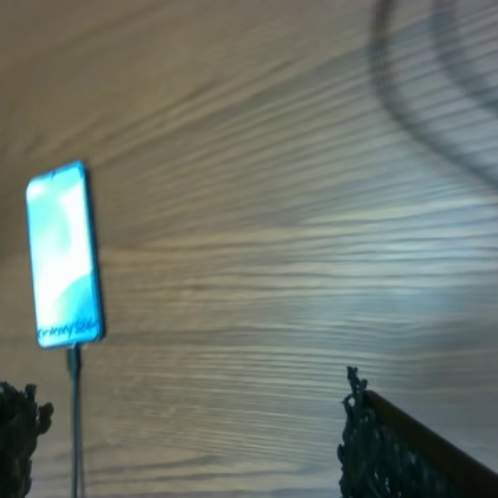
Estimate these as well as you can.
Which way is the phone at pixel <58, 209> from the fingertips, left or right, and how far (inches)? No need to be exact. Count left as positive. +5
How far is the phone at pixel <58, 209> in front of your fingers, counting only the gripper's forward direction (inches)? No need to be exact. 12
